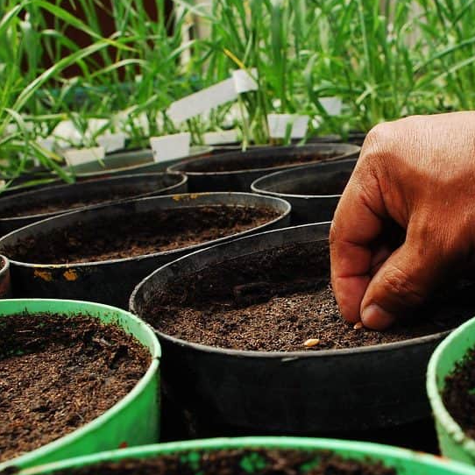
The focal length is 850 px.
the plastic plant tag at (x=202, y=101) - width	2.9 centimeters
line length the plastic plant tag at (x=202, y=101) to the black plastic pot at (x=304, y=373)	76.3 centimeters
